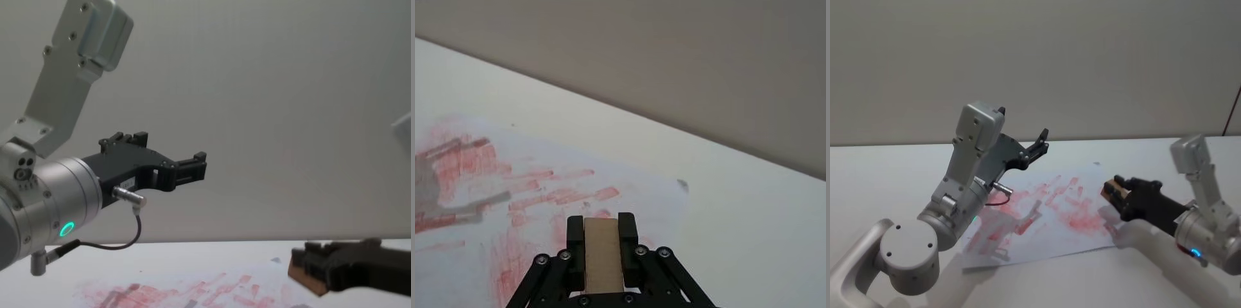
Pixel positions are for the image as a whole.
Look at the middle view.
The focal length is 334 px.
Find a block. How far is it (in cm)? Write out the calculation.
Location: (603, 261)
Endpoints: (585, 255), (621, 255)
Size in pixels = 621 − 585 = 36 px
True size ≈ 1.6 cm
Depth = focal length × true size / size in pixels = 334 × 1.6 / 36 = 14.8 cm
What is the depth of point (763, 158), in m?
0.341
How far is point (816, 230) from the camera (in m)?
0.269
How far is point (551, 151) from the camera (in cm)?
34.7
